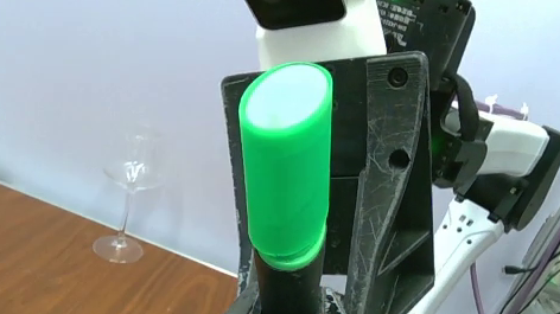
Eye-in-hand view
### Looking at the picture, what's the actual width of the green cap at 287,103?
0.016 m.

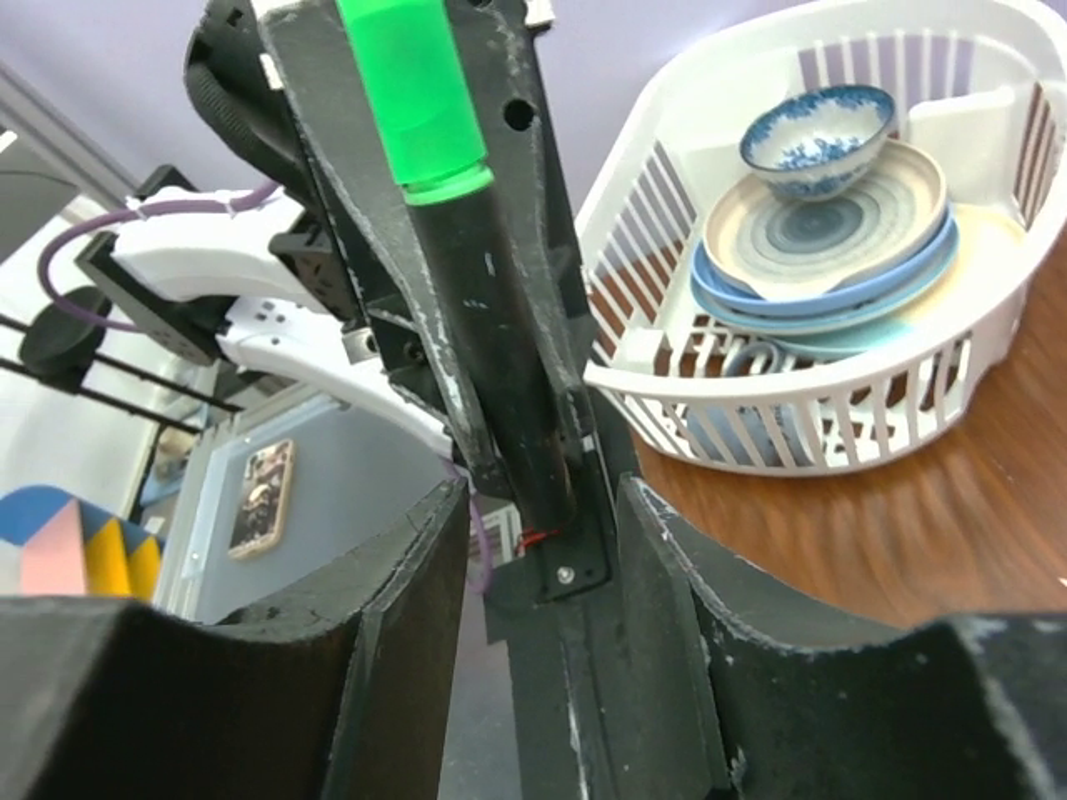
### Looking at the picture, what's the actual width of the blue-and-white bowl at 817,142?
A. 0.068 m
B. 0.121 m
B.

